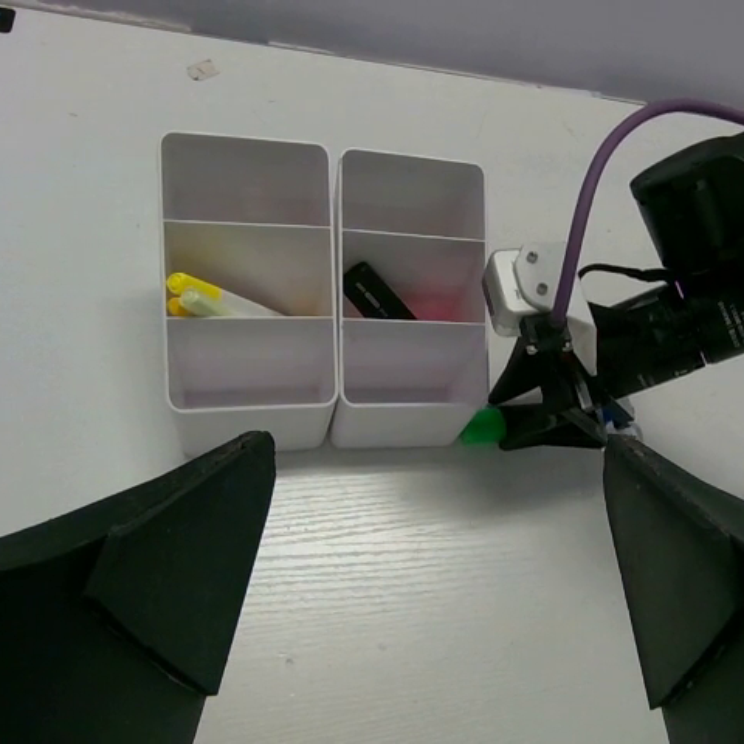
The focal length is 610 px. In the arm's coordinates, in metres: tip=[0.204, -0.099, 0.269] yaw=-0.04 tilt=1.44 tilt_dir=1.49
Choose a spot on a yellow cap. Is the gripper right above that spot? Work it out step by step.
Yellow cap: at (179, 282)
Spot straight below the gripper: (315, 625)
Gap right in the picture ≈ -0.105 m
Gap up in the picture ≈ 0.156 m
Picture right, in the arm's axes = (cos(yaw), sin(yaw)) = (cos(-0.04), sin(-0.04)) = (0.999, -0.040)
Picture up, in the arm's axes = (-sin(yaw), cos(yaw)) = (0.040, 0.999)
Move = gap right · picture right + gap up · picture up = -0.105 · (0.999, -0.040) + 0.156 · (0.040, 0.999) = (-0.099, 0.160) m
Goal = tip + move = (0.204, -0.099) + (-0.099, 0.160) = (0.105, 0.061) m
Distance to move = √((-0.099)² + 0.160²) = 0.188 m
Lined up (within 0.02 m)? 0.188 ≥ 0.02, so no
